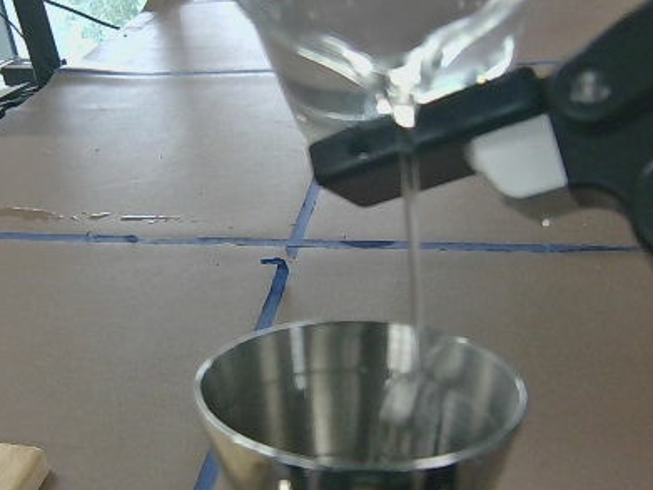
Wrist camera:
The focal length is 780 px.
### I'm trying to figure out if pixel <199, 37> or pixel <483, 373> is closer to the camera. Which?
pixel <483, 373>

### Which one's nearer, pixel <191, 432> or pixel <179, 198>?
pixel <191, 432>

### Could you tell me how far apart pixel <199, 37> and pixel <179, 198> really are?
0.506 m

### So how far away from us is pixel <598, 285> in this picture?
0.525 m

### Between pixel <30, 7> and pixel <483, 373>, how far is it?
1.018 m

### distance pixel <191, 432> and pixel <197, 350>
0.073 m

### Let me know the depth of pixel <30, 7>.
1.052 m

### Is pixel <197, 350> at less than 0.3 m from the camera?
no

